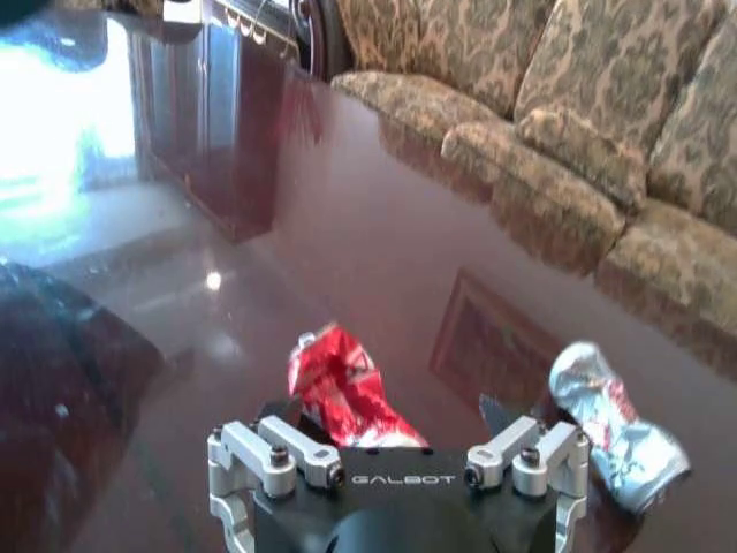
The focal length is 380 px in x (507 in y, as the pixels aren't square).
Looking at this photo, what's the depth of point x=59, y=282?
~344 millimeters.

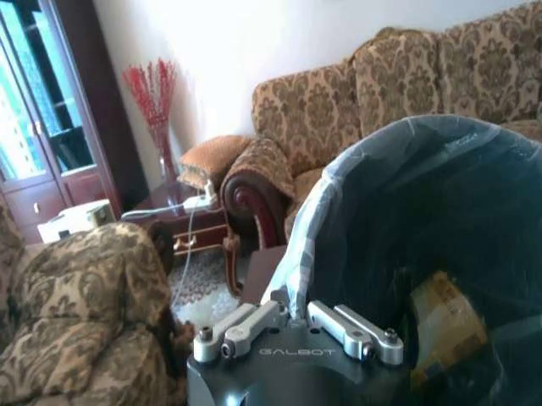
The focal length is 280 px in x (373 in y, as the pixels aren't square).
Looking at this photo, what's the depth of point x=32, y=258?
~1157 millimeters.

